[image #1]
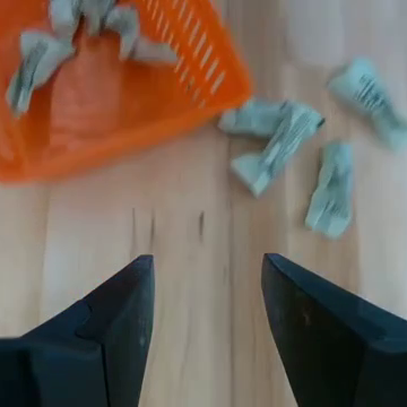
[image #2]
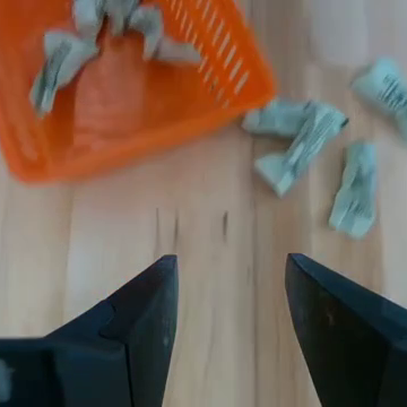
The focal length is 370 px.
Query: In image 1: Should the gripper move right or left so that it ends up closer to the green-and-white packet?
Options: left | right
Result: right
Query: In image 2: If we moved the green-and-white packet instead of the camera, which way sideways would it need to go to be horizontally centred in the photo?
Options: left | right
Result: left
